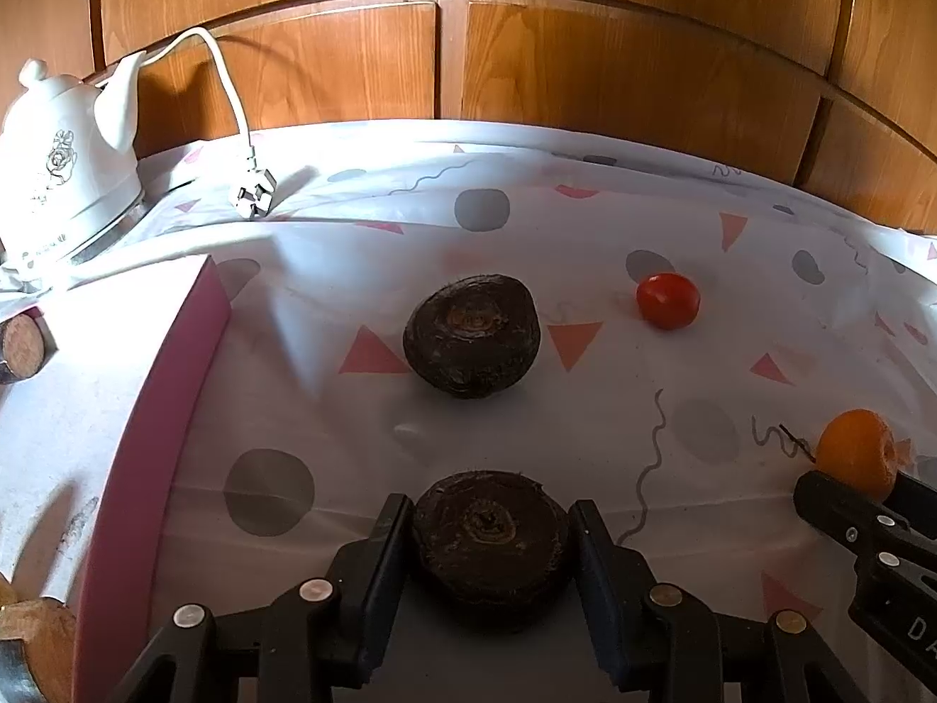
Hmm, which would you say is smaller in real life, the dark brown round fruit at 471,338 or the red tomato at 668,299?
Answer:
the red tomato
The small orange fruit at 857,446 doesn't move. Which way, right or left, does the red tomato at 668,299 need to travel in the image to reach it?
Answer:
right
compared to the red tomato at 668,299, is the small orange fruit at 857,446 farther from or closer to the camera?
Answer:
closer
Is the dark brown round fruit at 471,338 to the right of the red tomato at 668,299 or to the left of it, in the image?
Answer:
left
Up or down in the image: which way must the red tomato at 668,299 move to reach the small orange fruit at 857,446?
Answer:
down
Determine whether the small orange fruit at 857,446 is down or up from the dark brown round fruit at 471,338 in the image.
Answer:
down
